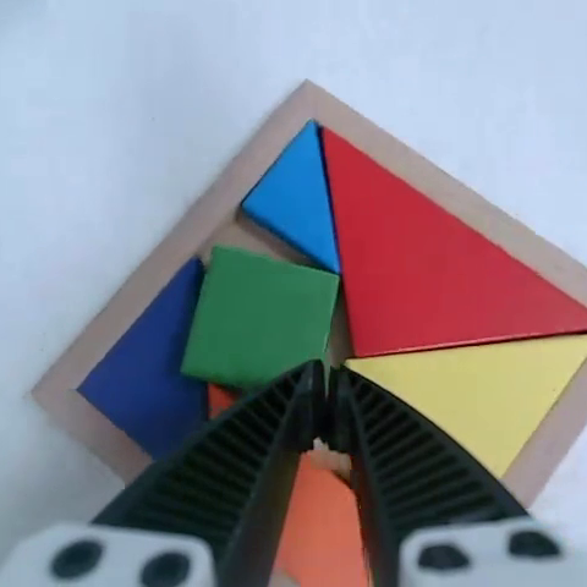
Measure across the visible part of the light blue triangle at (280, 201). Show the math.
Actual span ≈ 2.5 cm
Edges: (242, 207), (330, 195)
Span in pixels = √((330 − 242)² + (207 − 195)²) = 89 px
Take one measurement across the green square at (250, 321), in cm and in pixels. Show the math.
Actual span ≈ 3.7 cm
Edges: (195, 308), (327, 339)
Span in pixels = √((327 − 195)² + (339 − 308)²) = 136 px
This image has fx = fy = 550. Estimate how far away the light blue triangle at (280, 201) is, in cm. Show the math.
Depth = focal length × actual span ÷ span in pixels = 550 × 2.5 ÷ 89 = 15.4 cm
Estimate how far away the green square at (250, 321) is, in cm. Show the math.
Depth = focal length × actual span ÷ span in pixels = 550 × 3.7 ÷ 136 = 15.0 cm
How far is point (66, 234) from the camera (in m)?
0.165
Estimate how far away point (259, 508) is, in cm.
9.2
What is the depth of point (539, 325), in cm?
15.1
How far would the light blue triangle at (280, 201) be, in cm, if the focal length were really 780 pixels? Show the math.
Depth = focal length × actual span ÷ span in pixels = 780 × 2.5 ÷ 89 = 21.9 cm
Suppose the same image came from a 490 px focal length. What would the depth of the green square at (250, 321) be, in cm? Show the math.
Depth = focal length × actual span ÷ span in pixels = 490 × 3.7 ÷ 136 = 13.3 cm
